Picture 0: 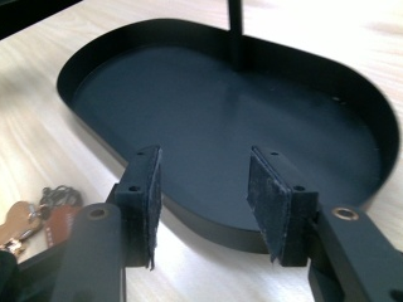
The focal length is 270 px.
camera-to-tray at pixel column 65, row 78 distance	27 centimetres
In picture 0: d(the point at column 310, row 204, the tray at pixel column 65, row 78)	27 centimetres
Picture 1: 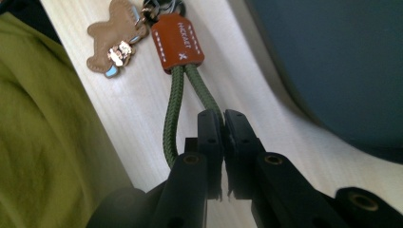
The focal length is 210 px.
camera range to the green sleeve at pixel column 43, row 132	21 centimetres
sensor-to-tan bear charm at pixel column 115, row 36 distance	15 centimetres
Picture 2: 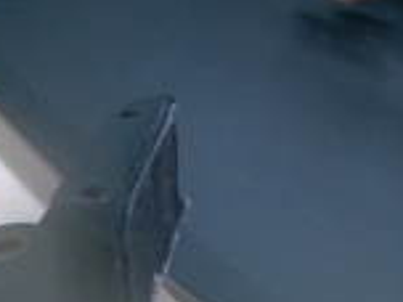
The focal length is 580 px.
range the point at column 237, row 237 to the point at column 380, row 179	5 centimetres
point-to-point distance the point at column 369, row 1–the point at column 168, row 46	8 centimetres
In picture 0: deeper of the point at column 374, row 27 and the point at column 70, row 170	The point at column 374, row 27
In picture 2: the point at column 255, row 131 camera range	20 centimetres
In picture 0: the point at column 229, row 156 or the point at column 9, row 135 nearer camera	The point at column 229, row 156
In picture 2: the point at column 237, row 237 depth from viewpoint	18 centimetres
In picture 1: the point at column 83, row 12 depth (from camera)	15 centimetres
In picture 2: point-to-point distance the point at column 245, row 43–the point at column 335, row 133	6 centimetres
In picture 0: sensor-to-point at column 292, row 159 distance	19 centimetres
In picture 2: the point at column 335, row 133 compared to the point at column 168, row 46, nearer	The point at column 335, row 133
